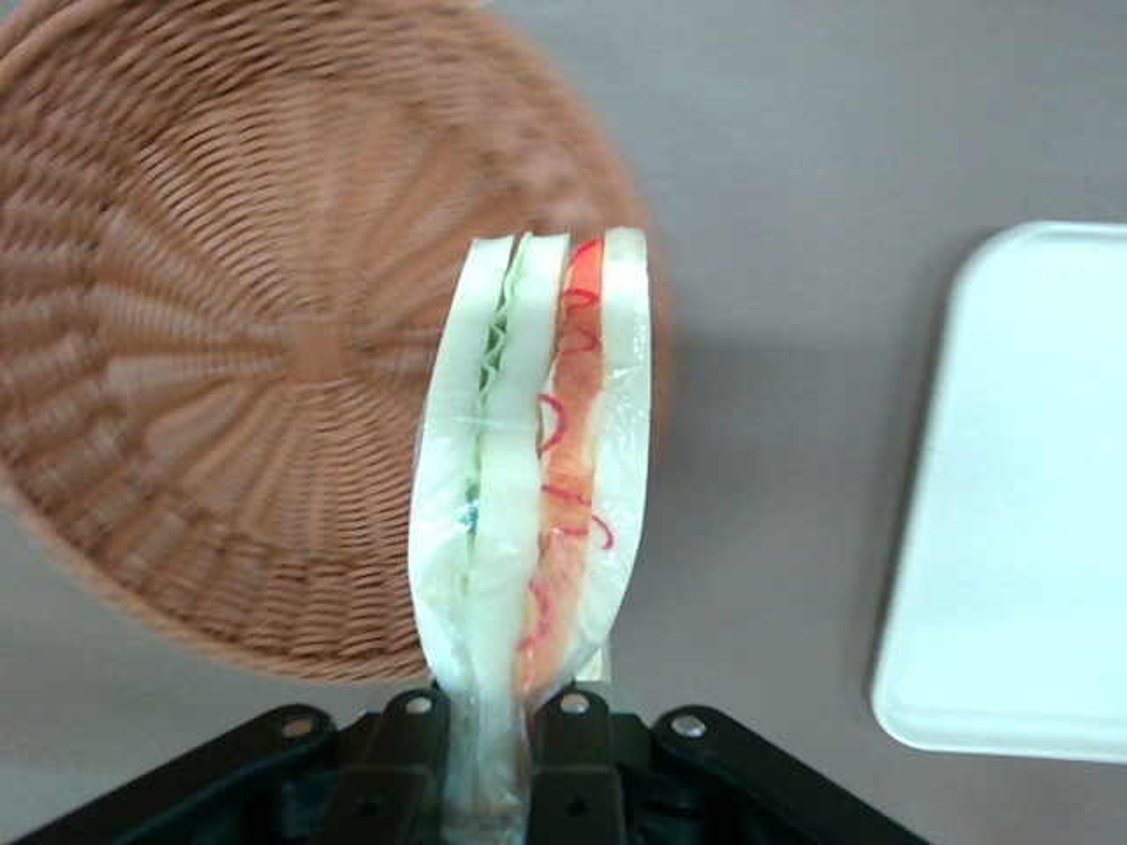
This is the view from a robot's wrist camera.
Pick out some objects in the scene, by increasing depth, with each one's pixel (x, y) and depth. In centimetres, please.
brown wicker basket: [235, 235]; 28.8 cm
white plastic tray: [1006, 632]; 34.6 cm

